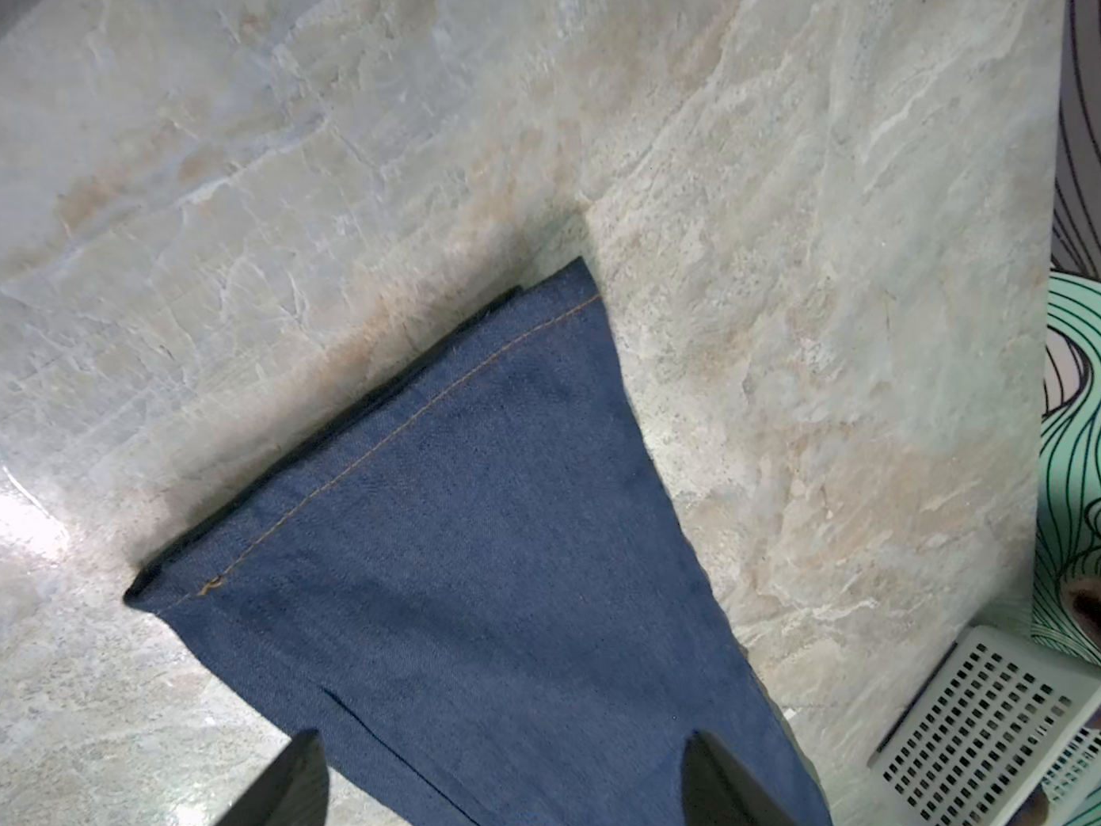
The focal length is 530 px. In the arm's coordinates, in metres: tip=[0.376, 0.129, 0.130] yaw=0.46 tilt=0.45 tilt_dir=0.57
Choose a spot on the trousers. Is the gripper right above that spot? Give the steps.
Trousers: at (453, 553)
Where the gripper would land: (368, 470)
Gap right in the image ≈ 0.030 m
Gap up in the image ≈ -0.043 m
Image right, in the arm's axes = (cos(yaw), sin(yaw)) = (cos(0.46), sin(0.46)) = (0.896, 0.444)
Image up, in the arm's axes = (-sin(yaw), cos(yaw)) = (-0.444, 0.896)
Move = gap right * image right + gap up * image up = 0.030 * (0.896, 0.444) + (-0.043) * (-0.444, 0.896) = (0.046, -0.025) m
Goal = tip + move = (0.376, 0.129) + (0.046, -0.025) = (0.422, 0.104) m
Distance to move = sqrt(0.046^2 + (-0.025)^2) = 0.052 m
Lined up (within 0.02 m)? 0.052 >= 0.02, so no
